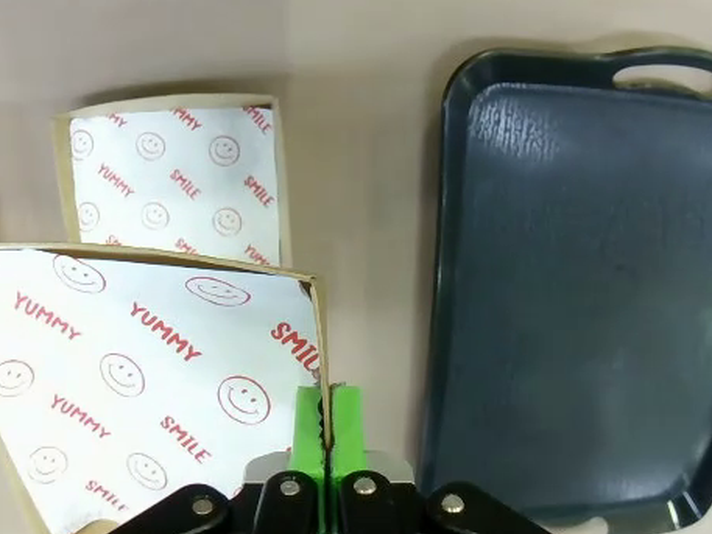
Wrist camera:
the lifted box @ (130, 380) z distance from camera: 15.0cm
depth reading for the empty black tray @ (614, 271): 34.0cm
measured depth of the spot at (312, 433): 12.1cm
